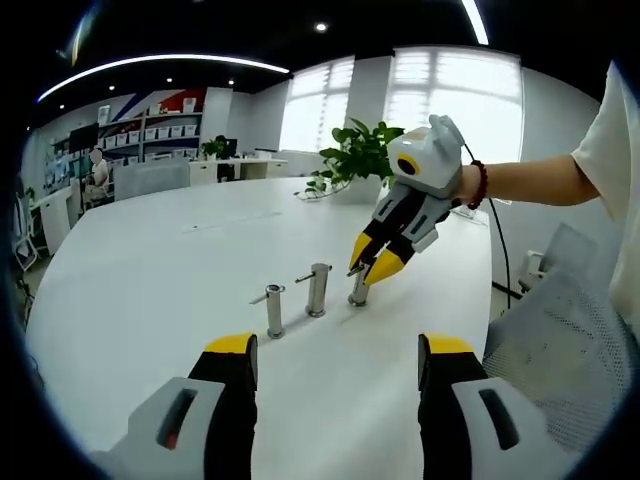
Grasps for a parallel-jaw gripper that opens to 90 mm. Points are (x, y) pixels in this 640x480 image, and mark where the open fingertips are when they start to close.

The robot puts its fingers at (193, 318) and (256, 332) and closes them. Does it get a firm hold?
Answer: No

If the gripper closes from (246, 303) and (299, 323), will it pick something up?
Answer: Yes

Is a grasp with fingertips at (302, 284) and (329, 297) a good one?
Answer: Yes

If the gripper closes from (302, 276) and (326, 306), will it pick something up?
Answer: Yes

